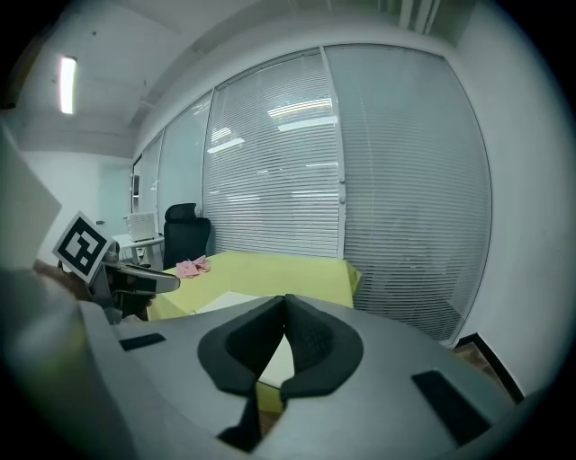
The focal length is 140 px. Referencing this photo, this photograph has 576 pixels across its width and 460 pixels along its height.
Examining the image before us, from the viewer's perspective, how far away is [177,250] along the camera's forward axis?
3.047 ft

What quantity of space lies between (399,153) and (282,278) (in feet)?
2.816

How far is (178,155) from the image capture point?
1139 mm

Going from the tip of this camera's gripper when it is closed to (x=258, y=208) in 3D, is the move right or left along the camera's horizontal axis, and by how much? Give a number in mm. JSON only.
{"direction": "left", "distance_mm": 180}

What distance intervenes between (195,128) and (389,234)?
1.828 m

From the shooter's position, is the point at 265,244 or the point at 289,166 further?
the point at 265,244

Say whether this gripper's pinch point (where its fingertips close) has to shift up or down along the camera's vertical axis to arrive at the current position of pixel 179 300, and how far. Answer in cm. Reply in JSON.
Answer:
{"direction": "down", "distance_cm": 16.9}

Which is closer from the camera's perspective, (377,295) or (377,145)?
(377,145)

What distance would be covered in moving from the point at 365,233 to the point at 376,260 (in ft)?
0.551

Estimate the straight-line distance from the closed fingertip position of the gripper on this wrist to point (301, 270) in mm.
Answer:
493

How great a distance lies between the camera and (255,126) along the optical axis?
809mm

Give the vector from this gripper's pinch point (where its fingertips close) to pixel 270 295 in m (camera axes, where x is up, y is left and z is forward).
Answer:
(-0.153, 0.047, 0.282)

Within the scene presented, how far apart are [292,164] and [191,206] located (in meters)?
0.845

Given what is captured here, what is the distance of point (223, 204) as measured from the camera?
3.106 ft

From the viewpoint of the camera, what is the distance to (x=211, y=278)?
0.489 m

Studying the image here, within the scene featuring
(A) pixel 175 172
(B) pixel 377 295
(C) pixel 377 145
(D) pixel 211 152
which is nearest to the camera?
(C) pixel 377 145

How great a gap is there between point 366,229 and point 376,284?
0.325 metres

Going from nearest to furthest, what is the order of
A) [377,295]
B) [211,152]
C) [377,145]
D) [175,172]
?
[377,145], [377,295], [211,152], [175,172]

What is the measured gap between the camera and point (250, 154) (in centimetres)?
83.7

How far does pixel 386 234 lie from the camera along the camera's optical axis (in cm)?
62.6

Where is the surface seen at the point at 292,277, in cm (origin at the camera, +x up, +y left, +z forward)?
(-19.4, -1.5, 51.5)

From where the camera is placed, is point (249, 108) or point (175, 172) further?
point (175, 172)

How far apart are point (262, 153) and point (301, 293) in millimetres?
828

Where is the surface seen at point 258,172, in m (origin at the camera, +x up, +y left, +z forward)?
(0.354, 0.188, 0.828)

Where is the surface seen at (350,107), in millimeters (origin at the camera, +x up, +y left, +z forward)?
(714, -369, 603)

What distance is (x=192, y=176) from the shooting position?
105.7 centimetres

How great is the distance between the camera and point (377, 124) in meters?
0.568
